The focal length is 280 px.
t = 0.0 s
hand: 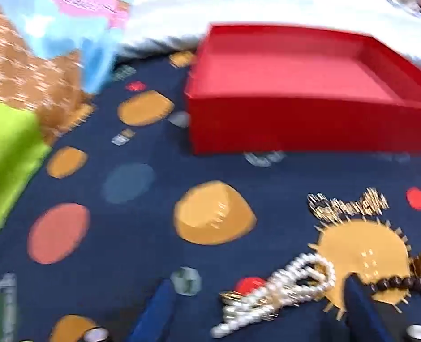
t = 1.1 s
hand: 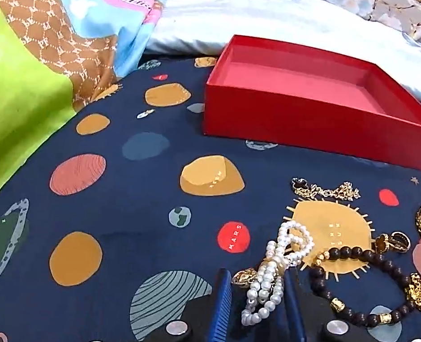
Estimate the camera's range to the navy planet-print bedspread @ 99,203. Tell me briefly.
Approximately 17.8cm.

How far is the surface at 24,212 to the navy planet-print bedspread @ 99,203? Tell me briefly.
Just about 6.3cm.

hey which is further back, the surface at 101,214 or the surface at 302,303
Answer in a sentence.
It's the surface at 101,214.

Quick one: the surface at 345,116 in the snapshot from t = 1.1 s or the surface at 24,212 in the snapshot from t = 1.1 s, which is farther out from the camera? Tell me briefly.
The surface at 345,116 in the snapshot from t = 1.1 s.

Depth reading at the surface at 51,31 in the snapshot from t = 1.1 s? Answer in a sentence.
I'd say 28.6cm.

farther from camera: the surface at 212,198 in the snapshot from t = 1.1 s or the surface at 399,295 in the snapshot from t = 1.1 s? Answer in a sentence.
The surface at 212,198 in the snapshot from t = 1.1 s sits farther back.

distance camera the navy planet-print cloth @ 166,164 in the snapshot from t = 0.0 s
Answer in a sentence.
It's 20.1cm away.

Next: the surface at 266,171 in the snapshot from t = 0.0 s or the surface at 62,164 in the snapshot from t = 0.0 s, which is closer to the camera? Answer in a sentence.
I'd say the surface at 266,171 in the snapshot from t = 0.0 s.

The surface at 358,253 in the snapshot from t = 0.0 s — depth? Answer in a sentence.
That's 13.1cm.

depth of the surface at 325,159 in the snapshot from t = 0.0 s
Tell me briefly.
Roughly 19.1cm from the viewpoint.

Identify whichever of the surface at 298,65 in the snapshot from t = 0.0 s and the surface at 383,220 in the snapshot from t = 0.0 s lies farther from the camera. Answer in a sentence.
It's the surface at 298,65 in the snapshot from t = 0.0 s.

